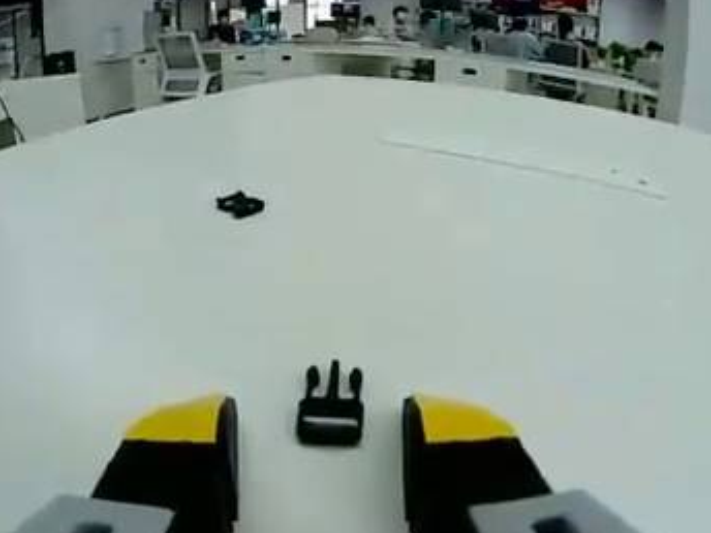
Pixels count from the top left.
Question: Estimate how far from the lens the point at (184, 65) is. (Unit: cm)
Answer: approximately 286.1 centimeters

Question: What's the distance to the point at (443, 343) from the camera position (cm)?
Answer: approximately 17.4 centimeters

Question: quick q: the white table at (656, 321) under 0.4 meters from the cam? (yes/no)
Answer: yes

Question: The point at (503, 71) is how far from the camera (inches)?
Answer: approximately 82.0 inches

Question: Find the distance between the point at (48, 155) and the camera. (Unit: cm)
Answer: approximately 39.7 centimeters

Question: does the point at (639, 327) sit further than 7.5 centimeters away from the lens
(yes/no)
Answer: yes

